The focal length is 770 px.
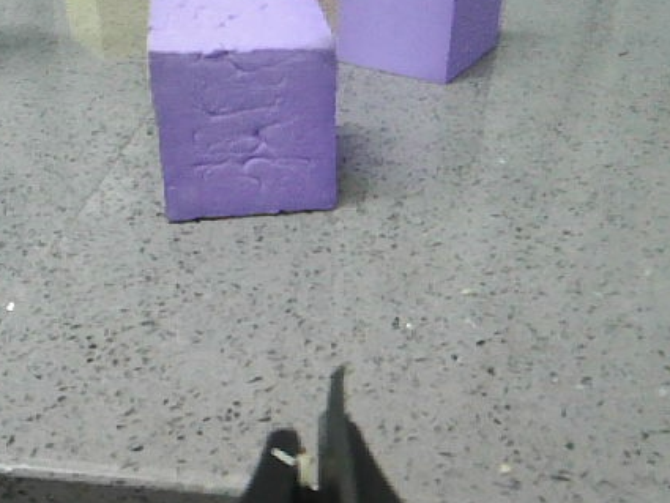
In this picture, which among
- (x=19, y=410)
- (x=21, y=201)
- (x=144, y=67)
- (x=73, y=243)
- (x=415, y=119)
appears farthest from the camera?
(x=144, y=67)

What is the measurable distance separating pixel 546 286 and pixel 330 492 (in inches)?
6.17

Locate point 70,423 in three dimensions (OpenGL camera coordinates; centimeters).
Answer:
(-6.5, -4.2, -18.7)

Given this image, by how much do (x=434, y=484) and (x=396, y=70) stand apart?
0.800 ft

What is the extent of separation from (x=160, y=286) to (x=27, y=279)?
4.1cm

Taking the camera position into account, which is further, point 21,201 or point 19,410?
point 21,201

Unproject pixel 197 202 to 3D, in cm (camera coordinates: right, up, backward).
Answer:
(-4.6, 1.6, -26.0)

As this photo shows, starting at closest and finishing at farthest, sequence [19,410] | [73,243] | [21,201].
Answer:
1. [19,410]
2. [73,243]
3. [21,201]

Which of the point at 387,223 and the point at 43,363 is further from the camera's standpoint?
the point at 387,223

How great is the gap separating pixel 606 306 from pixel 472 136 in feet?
0.37

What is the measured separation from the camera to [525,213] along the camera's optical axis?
0.890 feet

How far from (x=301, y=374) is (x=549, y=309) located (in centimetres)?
7.6

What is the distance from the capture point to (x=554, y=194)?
0.924 ft

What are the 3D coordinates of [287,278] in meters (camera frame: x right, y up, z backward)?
(-0.015, -0.008, -0.238)

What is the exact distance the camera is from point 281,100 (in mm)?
246

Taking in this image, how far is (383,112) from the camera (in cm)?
34.0

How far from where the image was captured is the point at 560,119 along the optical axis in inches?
13.20

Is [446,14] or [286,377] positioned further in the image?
[446,14]

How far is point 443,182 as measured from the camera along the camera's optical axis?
0.29 meters

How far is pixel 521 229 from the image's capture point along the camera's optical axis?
0.26 metres

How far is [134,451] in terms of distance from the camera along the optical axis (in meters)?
0.18

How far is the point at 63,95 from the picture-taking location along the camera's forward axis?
354 mm

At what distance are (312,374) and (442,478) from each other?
0.04m
